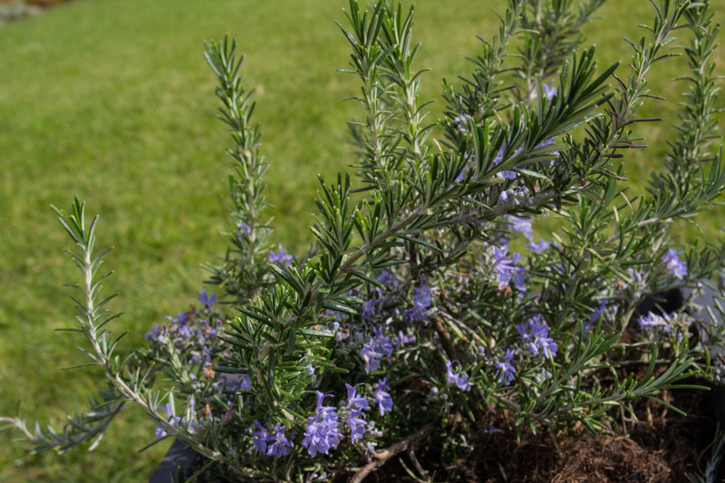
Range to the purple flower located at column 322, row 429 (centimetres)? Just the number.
41.1
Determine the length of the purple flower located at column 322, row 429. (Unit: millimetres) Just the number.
33
